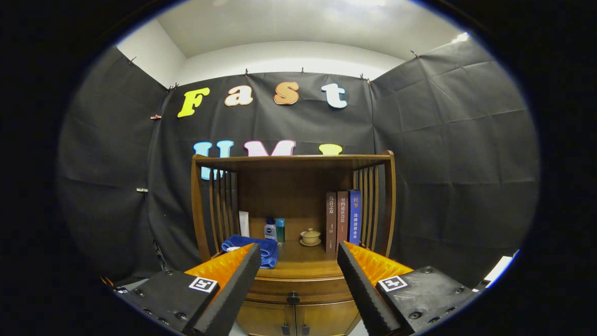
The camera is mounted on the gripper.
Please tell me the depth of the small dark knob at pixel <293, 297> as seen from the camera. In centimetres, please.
35.3
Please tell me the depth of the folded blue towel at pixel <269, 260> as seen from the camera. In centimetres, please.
44.2
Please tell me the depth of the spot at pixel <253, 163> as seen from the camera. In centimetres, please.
45.2
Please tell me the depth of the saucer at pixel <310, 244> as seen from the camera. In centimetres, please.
60.9
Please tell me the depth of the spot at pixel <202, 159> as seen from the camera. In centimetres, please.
40.3
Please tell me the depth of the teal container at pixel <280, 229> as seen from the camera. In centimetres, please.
64.3
